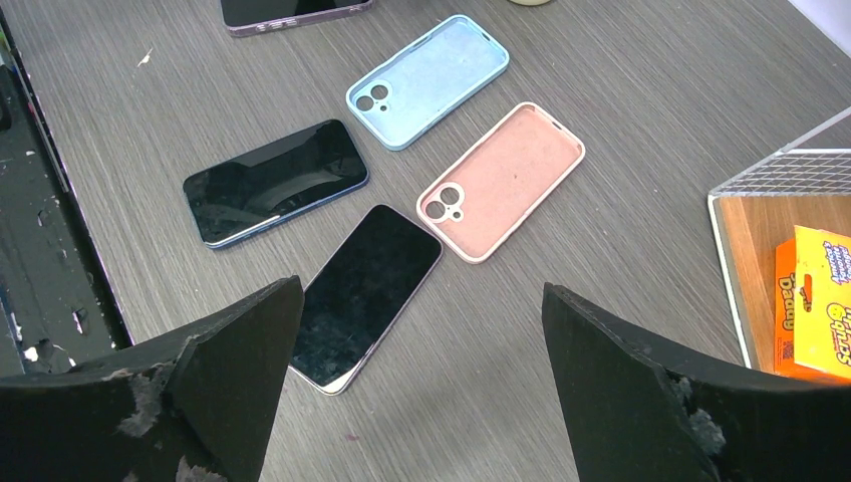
Prompt: Which one's closer to my fingers, the phone case at (x=442, y=69) or the purple case at (x=273, y=25)?
Response: The phone case.

